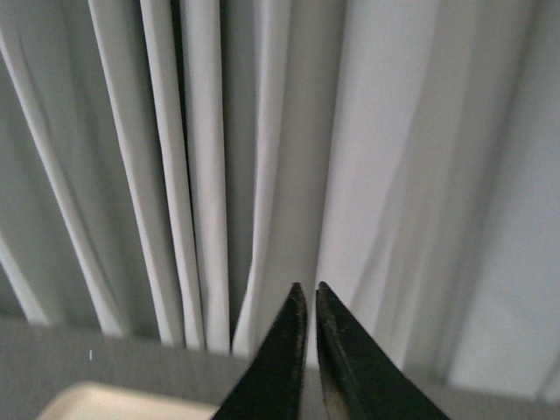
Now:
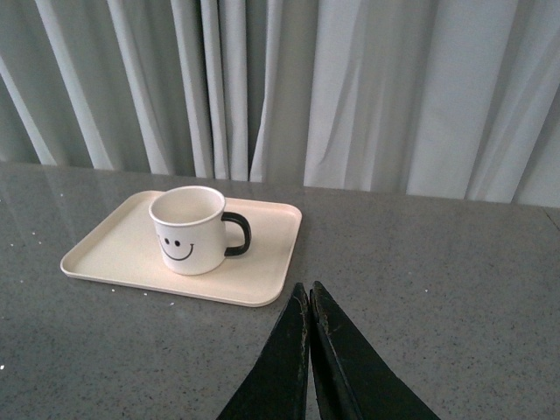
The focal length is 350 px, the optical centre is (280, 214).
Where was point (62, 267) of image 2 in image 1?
out of view
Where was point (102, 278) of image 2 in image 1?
out of view
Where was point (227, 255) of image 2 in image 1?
out of view
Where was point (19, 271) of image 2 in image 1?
out of view
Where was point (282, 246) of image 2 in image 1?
out of view
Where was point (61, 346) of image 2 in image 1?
out of view
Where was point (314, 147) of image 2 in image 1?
hidden
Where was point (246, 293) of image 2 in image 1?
out of view
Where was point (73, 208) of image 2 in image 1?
out of view
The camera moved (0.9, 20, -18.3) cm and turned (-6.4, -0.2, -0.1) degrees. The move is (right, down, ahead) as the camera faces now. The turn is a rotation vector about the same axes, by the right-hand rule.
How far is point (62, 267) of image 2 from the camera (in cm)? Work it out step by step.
In image 1: out of view, so can't triangulate
Depth: about 45.9 cm
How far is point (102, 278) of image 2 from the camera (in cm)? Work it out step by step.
In image 1: out of view, so can't triangulate
Depth: about 44.4 cm
